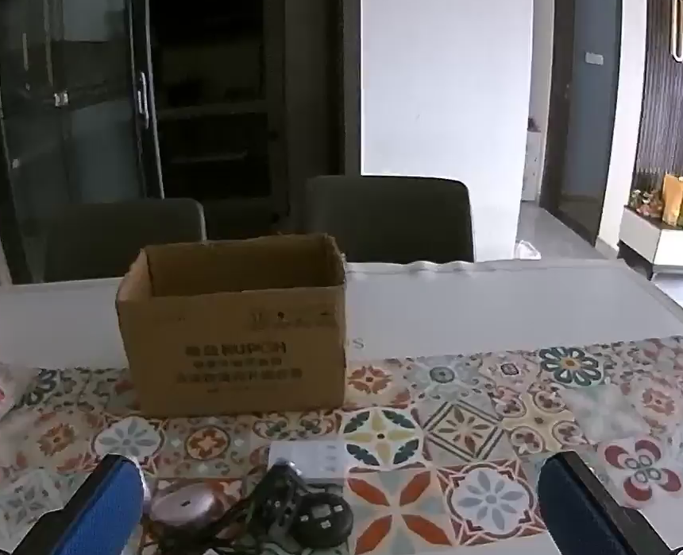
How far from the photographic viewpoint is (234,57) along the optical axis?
69.19 inches

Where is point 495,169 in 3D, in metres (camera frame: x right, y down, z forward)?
(0.562, -0.400, 1.704)

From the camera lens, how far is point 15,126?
1.567 metres

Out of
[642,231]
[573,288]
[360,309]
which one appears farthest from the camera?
[642,231]

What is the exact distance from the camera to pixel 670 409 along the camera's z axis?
50.2 cm

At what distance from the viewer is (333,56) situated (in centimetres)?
167.0

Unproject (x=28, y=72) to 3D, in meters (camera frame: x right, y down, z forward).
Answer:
(-1.188, -0.815, 1.485)

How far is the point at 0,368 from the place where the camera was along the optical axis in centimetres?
50.6

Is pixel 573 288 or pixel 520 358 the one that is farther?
pixel 573 288

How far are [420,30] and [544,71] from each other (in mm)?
2488

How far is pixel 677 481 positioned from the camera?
39.9cm

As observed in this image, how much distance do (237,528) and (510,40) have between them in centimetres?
167.9

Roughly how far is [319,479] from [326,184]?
0.738 m

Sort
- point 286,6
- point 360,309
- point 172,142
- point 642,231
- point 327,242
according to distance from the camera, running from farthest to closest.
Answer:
point 642,231, point 172,142, point 286,6, point 360,309, point 327,242

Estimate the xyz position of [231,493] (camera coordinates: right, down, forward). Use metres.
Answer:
(-0.105, 0.202, 0.423)

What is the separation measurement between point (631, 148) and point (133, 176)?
2.664 metres

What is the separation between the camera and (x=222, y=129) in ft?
6.549

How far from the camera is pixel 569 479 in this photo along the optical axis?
9.1cm

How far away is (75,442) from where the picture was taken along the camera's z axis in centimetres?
47.1

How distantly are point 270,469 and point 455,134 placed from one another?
4.852 feet

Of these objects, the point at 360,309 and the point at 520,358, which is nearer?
the point at 520,358

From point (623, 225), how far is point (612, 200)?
0.233m
